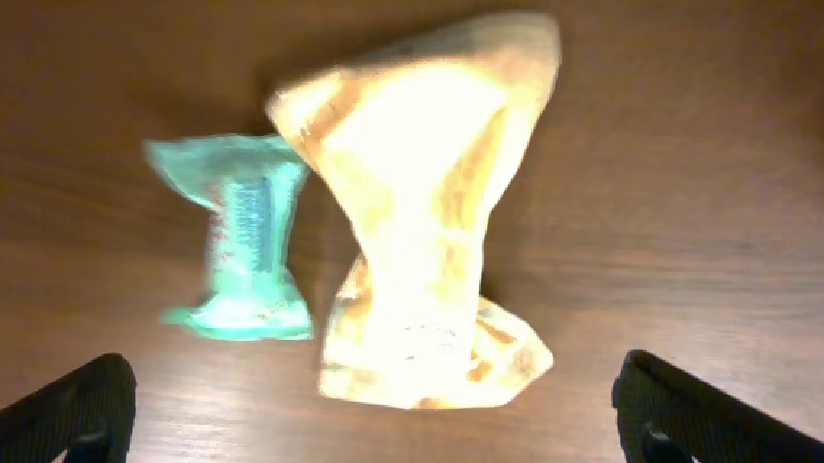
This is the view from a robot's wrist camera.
To reach the blue packet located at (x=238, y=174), the hand has to go left.
Projected onto the approach axis, the distance from the fingertips to the blue packet comes to 0.155m.
